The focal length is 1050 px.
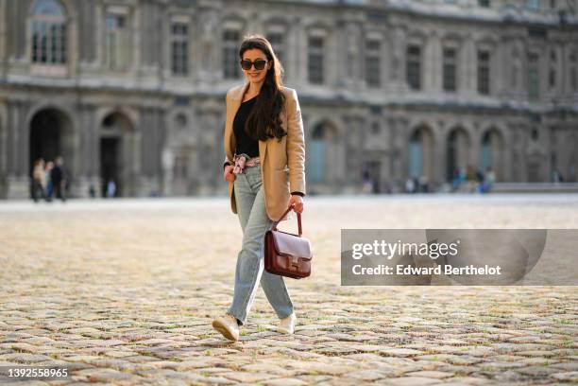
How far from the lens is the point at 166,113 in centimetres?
4984

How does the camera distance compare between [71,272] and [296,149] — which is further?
[71,272]

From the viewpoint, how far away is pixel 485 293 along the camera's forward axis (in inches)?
384

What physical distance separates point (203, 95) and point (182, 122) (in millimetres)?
1656

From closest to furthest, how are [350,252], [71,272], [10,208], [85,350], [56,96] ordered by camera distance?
[85,350] < [71,272] < [350,252] < [10,208] < [56,96]

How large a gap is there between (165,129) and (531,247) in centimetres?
3614

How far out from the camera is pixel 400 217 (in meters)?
25.5

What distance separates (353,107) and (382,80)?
2.54 meters

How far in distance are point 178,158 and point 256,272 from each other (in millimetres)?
43405

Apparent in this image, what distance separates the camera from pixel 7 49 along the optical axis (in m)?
46.3

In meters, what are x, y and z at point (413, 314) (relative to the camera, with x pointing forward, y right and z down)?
(8.37, 0.99, 0.97)

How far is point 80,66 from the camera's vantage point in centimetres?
4775

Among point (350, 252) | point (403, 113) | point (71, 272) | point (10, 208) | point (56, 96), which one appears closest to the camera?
point (71, 272)

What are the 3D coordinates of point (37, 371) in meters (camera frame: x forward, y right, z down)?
(5.82, -1.40, 0.99)

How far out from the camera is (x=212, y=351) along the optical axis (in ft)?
21.6

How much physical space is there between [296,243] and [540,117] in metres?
56.0

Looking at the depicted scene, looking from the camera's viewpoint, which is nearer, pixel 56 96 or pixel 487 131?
pixel 56 96

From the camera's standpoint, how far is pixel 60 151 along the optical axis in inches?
1909

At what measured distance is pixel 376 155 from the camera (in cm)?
5531

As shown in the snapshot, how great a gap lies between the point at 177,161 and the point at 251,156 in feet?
142

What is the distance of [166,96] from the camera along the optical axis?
4969cm

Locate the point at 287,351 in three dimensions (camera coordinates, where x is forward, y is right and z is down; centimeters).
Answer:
(659, -1, 99)
